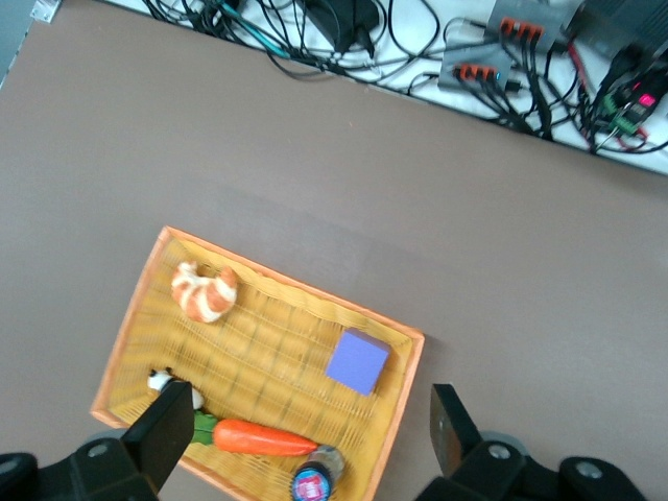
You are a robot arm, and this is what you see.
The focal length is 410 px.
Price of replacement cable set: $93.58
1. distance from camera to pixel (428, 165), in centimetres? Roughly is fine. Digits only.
58
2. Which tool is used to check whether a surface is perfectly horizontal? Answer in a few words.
A spirit level
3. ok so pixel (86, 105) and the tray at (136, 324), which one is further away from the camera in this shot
pixel (86, 105)
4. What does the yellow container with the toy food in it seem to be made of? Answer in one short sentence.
It seems to be made of woven wicker or a similar material.
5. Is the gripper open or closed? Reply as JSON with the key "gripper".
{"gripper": "open"}
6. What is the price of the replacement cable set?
$93.58
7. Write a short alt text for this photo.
Robot gripper above a basket of assorted items
